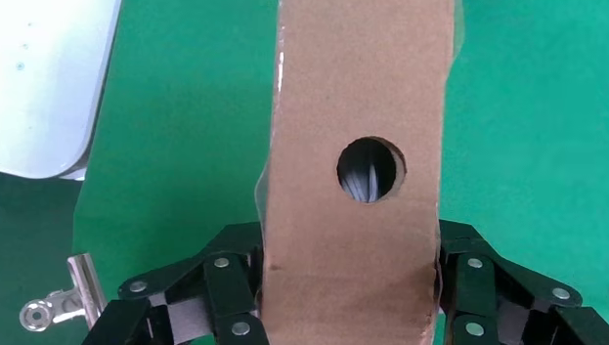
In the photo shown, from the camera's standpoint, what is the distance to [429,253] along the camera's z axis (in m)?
0.120

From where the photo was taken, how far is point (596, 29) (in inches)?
14.94

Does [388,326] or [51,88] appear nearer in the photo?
[388,326]

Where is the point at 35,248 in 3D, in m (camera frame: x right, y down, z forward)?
(-0.639, 0.183, 1.030)

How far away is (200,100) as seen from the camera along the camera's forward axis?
406 millimetres

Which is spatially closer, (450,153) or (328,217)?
(328,217)

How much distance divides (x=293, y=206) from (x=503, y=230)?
315mm

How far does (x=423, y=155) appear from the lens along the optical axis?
122mm

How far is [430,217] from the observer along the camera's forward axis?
0.397 feet

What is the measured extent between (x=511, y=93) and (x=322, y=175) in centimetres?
32.7

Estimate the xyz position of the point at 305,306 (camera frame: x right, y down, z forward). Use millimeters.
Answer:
(0, 39, 121)

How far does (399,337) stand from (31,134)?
0.438m

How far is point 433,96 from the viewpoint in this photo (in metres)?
0.123

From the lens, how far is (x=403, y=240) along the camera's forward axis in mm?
121

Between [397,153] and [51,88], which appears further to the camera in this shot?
[51,88]

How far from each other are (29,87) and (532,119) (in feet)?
1.578

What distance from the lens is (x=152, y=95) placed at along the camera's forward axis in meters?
0.411

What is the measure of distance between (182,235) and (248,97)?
14.2 cm

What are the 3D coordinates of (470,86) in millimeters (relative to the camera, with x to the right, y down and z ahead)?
(152, -78, 387)

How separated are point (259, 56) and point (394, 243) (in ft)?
1.040

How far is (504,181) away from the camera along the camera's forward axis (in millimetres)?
379
